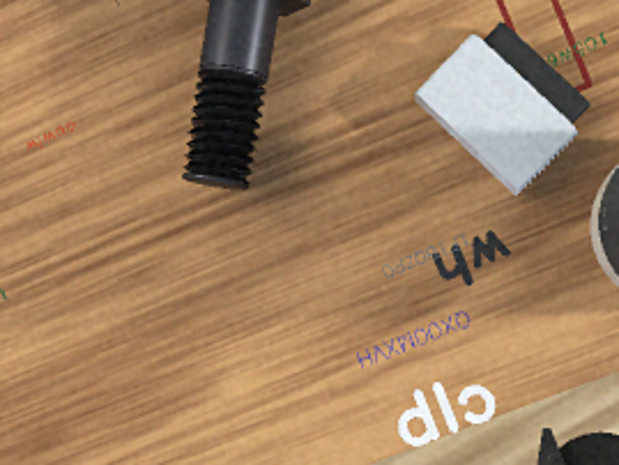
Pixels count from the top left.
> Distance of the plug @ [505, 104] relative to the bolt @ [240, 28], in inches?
2.9
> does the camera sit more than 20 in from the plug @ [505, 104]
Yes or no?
no
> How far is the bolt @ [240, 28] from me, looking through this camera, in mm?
286
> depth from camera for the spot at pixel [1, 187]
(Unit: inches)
12.5
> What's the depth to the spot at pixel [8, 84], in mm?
319
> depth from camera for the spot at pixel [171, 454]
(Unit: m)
0.305
